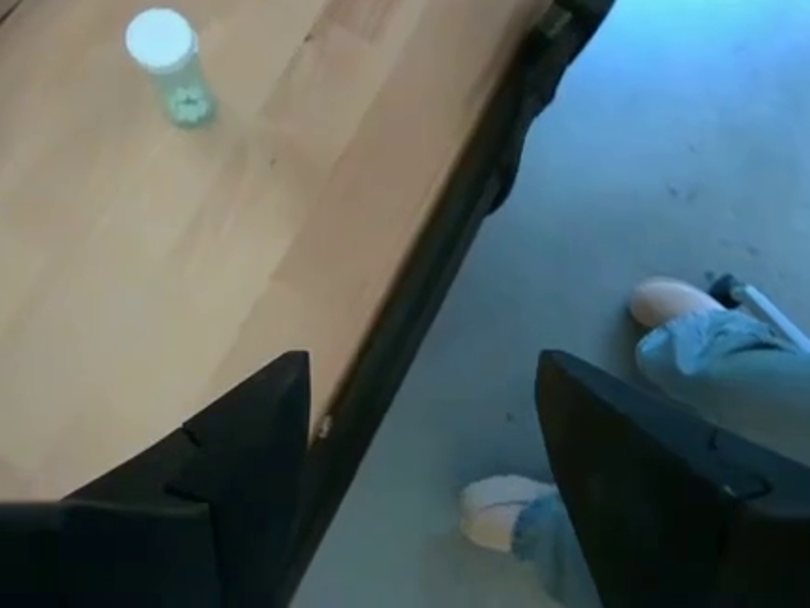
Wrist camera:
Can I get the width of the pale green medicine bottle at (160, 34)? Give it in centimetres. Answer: 2 cm
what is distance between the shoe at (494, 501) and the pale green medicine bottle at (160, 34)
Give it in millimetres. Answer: 924 mm
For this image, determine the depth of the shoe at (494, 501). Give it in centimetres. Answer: 99 cm
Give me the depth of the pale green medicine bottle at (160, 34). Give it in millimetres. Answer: 244 mm
